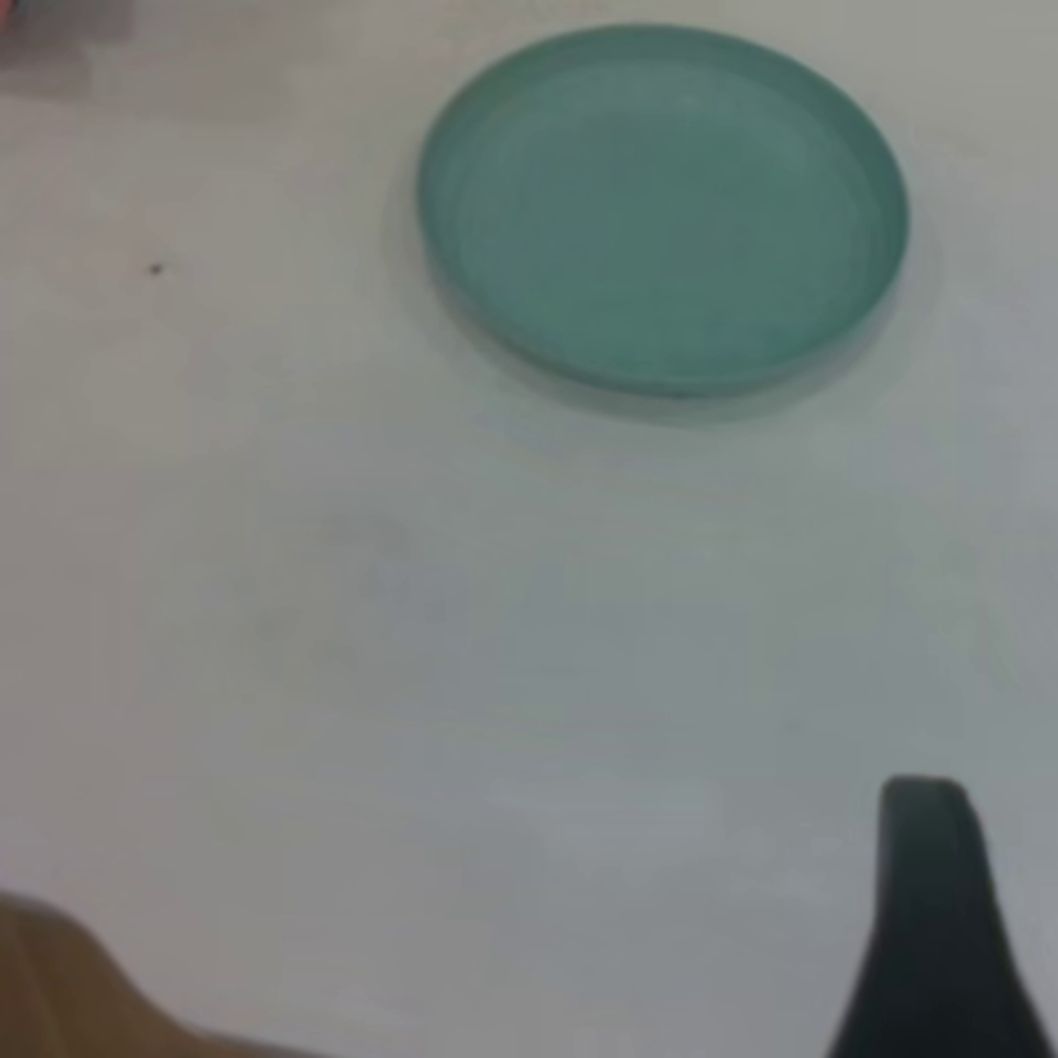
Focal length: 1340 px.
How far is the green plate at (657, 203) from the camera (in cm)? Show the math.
Physical size ~ 20.3 cm
Opposite edges: (422, 211), (907, 211)
Size in the image = 907 - 422 = 485 px
Distance = focal length * physical size / size in the image = 1340 * 20.3 / 485 = 56.1 cm
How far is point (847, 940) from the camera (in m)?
0.429
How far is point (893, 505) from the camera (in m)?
0.515
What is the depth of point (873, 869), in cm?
44.2
